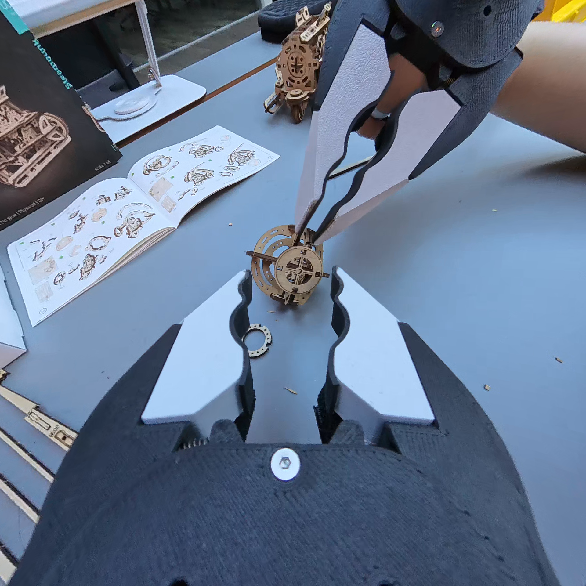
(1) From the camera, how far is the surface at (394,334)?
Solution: The camera is 8.7 cm from the surface at (394,334).
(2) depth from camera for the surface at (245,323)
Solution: It's 10.9 cm away.
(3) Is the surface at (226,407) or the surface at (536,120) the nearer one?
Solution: The surface at (226,407) is closer.
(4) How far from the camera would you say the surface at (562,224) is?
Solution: I'd estimate 19.6 cm.
